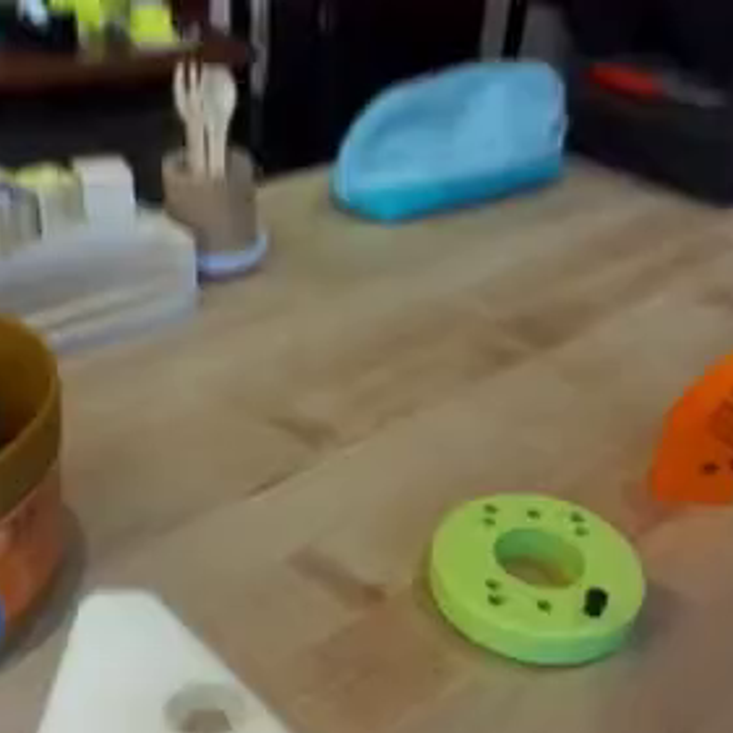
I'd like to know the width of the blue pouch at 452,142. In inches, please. The real width of the blue pouch at 452,142 is roughly 3.9 inches.
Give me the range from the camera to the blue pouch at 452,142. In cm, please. In camera coordinates, the blue pouch at 452,142 has a depth of 72.5 centimeters.
